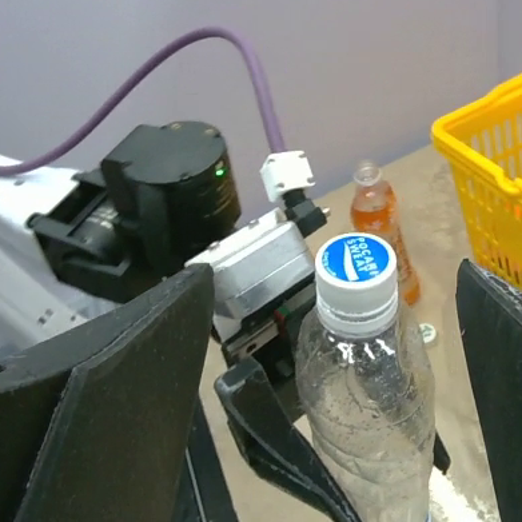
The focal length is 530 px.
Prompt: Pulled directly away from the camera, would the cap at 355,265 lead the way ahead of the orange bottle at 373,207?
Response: No

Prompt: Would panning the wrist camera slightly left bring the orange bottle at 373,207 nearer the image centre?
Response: No

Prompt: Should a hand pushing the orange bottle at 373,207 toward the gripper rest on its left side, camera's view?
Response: No

